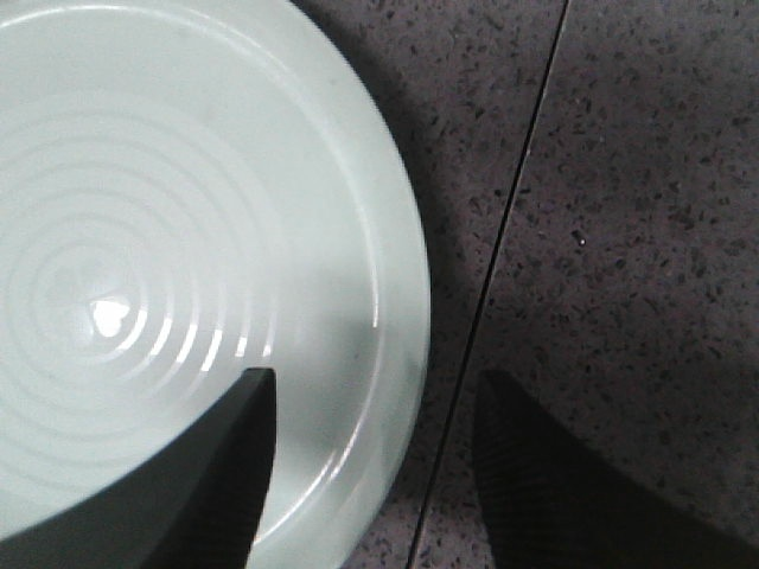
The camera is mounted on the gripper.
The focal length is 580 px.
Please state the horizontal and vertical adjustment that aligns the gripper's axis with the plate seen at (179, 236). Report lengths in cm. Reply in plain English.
To line the gripper up with the plate seen at (179, 236), it should move 5.2cm left and 2.2cm up.
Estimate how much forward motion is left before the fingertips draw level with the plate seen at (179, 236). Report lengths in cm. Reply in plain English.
Along the tool axis, the plate seen at (179, 236) sits beyond the tool tip by 4.8cm.
